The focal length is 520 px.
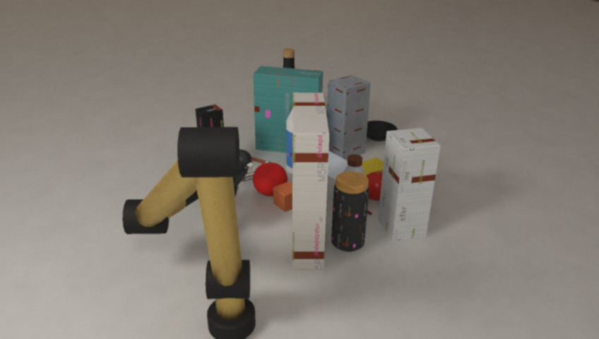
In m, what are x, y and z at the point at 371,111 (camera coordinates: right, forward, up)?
(0.222, 1.606, 0.178)

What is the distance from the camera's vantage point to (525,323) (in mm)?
846

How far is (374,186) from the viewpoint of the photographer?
1.127 metres

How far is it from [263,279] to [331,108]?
20.64 inches

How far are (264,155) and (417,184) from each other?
0.481 meters

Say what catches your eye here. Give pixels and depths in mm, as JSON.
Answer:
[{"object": "bowl", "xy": [378, 130], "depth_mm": 1469}, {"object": "box", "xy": [309, 180], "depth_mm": 864}, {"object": "cube", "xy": [283, 196], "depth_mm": 1102}]

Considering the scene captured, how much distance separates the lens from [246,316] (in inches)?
31.75

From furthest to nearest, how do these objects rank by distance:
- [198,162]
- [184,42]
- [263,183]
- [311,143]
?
[184,42] → [263,183] → [311,143] → [198,162]

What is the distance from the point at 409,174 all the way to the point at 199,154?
510 mm

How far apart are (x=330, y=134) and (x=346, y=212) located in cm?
41.3

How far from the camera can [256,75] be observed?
1.272 metres

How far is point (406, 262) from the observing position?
3.208ft

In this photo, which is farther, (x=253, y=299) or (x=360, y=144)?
(x=360, y=144)

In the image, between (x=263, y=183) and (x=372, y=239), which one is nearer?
(x=372, y=239)

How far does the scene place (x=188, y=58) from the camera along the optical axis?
6.723 feet

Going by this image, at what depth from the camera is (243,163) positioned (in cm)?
104.0

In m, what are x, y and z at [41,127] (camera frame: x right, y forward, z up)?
(-0.727, 1.478, 0.118)

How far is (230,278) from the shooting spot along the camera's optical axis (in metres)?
0.747
